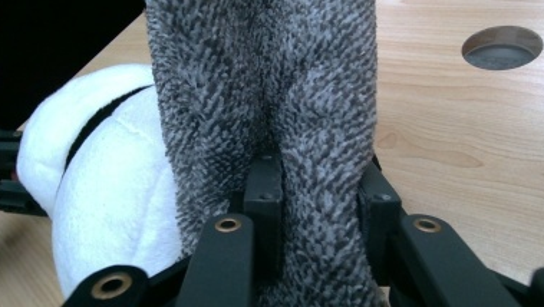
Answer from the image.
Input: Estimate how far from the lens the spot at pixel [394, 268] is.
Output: 72 mm.
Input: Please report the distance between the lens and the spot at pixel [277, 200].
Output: 74 mm.
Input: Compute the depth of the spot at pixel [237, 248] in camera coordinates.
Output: 63 mm.
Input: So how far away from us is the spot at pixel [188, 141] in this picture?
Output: 95 mm.
